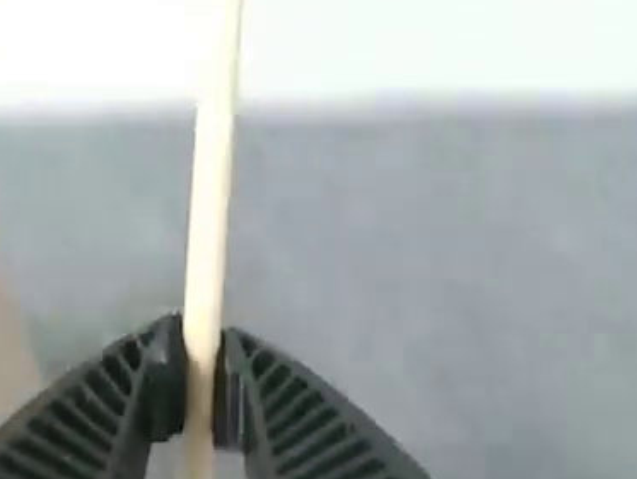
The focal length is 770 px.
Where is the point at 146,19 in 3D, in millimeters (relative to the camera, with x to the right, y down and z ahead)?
(-104, -132, 452)

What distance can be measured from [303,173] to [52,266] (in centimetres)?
14.8

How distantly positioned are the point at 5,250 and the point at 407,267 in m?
0.208

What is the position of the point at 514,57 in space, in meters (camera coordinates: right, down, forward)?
(0.120, -0.112, 0.479)

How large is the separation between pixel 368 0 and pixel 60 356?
0.864ft

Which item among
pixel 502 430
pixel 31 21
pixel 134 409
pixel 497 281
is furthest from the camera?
pixel 31 21

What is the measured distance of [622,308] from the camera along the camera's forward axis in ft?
1.240

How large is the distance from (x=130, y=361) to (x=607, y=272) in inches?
12.80

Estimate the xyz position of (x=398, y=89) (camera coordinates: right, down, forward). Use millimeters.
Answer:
(51, -95, 491)

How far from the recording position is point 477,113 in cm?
49.0

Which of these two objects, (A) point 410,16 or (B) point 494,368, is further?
(A) point 410,16

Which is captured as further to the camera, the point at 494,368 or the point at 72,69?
the point at 72,69

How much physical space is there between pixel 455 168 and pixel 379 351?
0.141 metres

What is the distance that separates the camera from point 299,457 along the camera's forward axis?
97mm

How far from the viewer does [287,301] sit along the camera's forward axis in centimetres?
37.4

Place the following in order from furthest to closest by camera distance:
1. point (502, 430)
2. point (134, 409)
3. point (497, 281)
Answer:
point (497, 281)
point (502, 430)
point (134, 409)

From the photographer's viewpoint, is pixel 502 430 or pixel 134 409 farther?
pixel 502 430

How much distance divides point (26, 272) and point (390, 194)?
199 mm

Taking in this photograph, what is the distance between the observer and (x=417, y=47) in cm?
47.1

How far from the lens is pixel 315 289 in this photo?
0.380 m

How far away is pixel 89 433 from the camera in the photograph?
9.7 cm

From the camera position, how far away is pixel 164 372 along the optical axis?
0.115 meters

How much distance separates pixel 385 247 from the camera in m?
0.402
